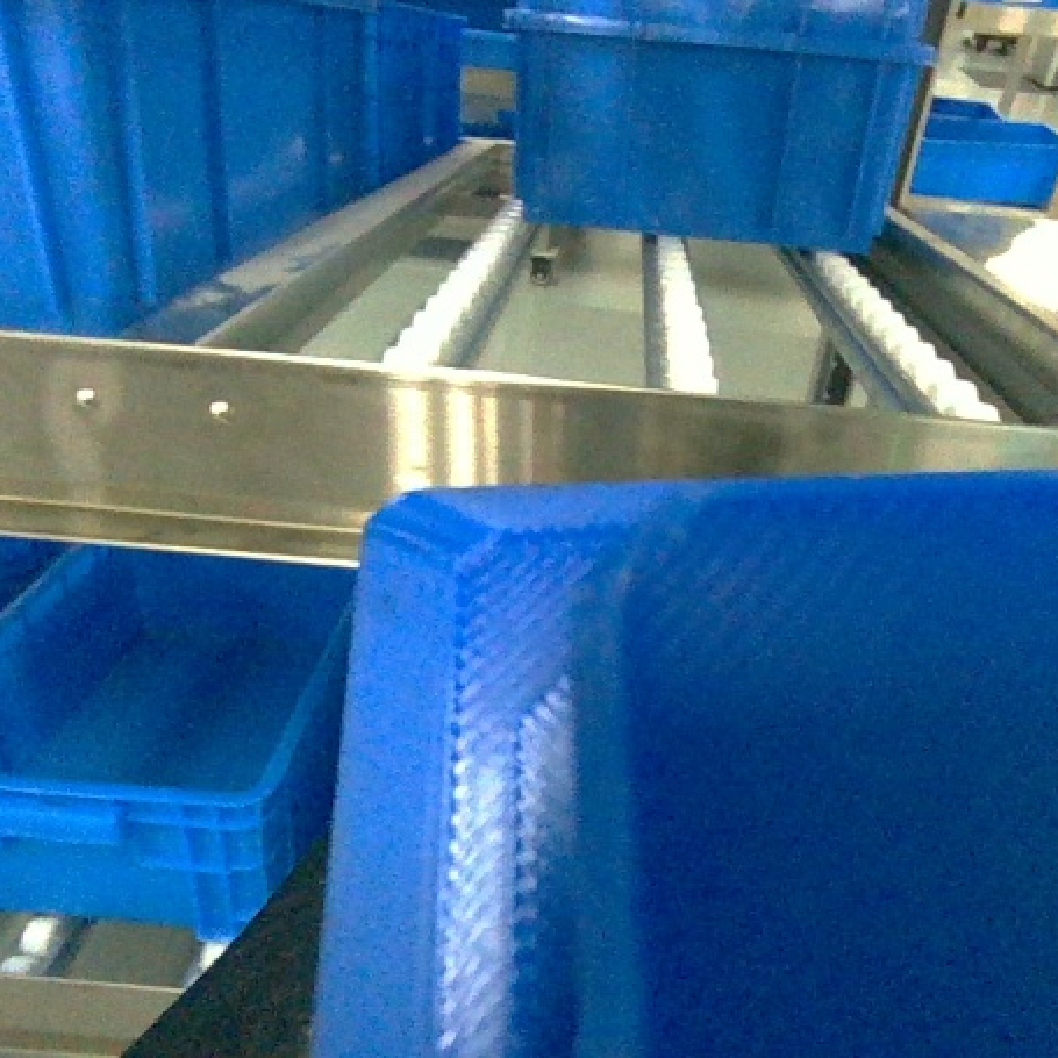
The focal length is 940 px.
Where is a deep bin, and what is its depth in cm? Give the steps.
Position in the image: (654, 129)
Opposite edges: (518, 119), (901, 148)
Size in pixels = √((901 − 518)² + (148 − 119)²) = 384 px
Physical size ≈ 32.4 cm
Distance = focal length × physical size / size in pixels = 940 × 32.4 / 384 = 79.3 cm
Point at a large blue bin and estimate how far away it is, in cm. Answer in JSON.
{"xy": [84, 126], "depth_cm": 39.6}
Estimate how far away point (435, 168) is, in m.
0.923
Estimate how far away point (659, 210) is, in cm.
82.5
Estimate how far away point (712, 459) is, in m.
0.397
